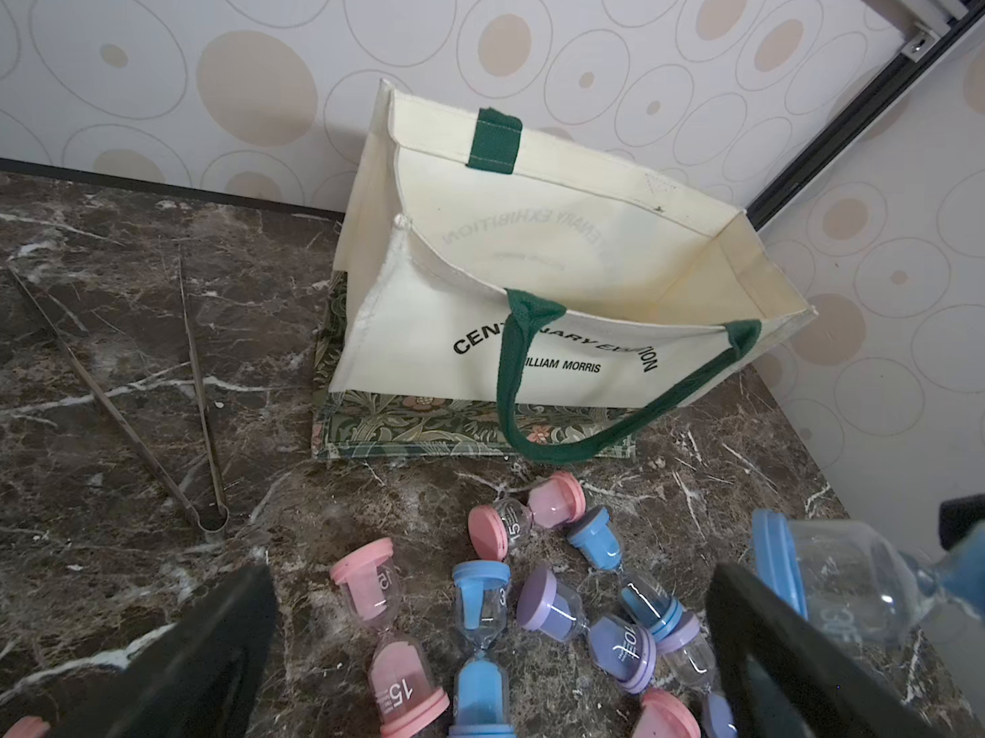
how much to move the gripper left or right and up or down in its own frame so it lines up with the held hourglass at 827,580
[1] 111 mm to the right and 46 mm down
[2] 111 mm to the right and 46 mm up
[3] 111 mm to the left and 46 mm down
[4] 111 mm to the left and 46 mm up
[1]
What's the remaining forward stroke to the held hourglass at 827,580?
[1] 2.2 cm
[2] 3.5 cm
[2]
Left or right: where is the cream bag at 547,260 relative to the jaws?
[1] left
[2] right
[2]
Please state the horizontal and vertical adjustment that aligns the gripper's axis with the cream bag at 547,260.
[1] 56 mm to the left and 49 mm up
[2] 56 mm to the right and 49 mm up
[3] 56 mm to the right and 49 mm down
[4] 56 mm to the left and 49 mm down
[3]
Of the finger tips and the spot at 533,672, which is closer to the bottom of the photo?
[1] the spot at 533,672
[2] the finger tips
[1]
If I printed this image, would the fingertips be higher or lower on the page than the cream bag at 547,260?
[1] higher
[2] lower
[2]
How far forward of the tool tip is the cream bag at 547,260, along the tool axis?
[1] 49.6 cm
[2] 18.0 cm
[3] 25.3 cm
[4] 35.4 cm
[4]
